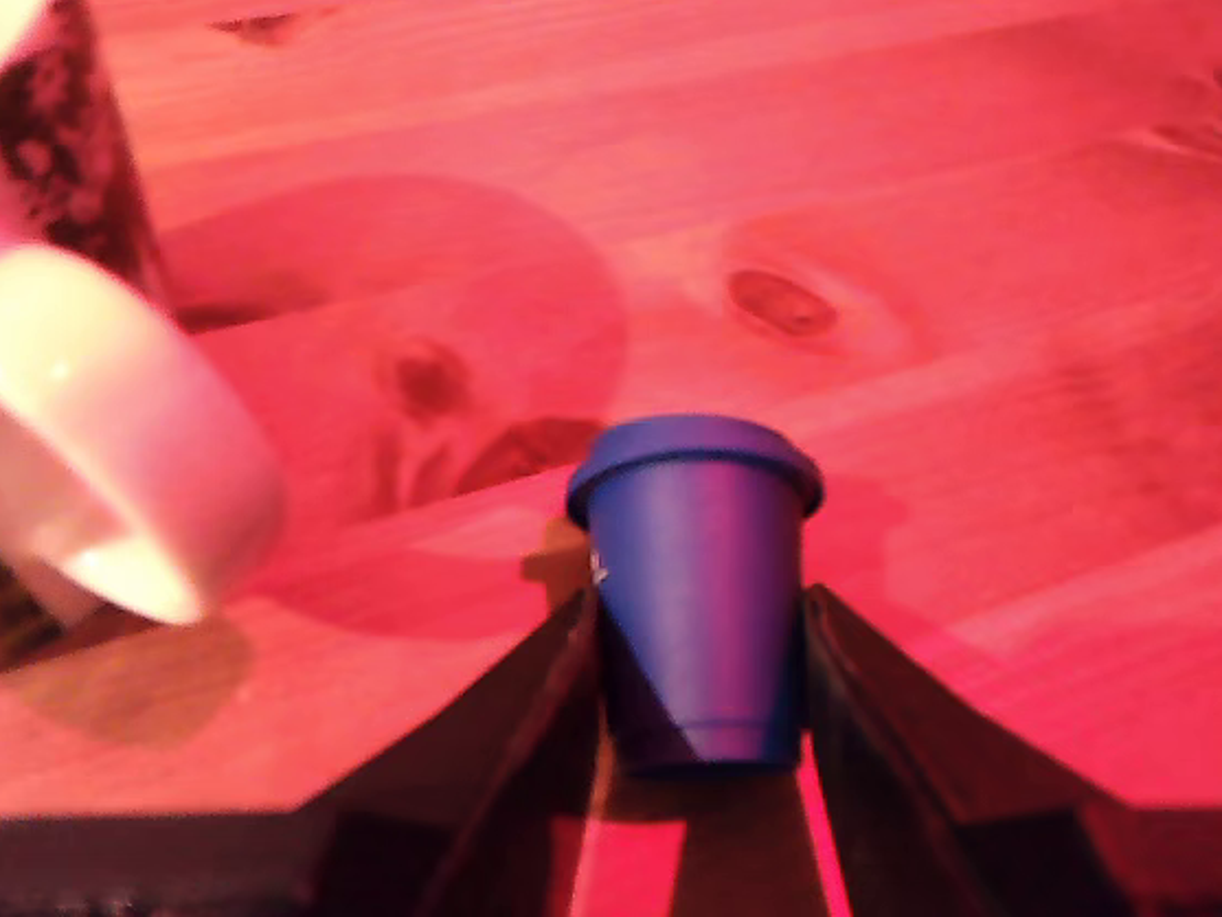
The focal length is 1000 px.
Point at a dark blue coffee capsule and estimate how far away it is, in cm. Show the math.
Pixel: (698, 591)
Edge pixels: (695, 415), (695, 777)
Apparent size = 777 − 415 = 362 px
Real size ≈ 4.4 cm
Depth = focal length × real size ÷ apparent size = 1000 × 4.4 ÷ 362 = 12.2 cm
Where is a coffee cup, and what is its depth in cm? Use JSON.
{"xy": [60, 130], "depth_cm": 9.9}
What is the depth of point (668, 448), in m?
0.127
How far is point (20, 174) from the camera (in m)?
0.095
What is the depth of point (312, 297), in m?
0.180
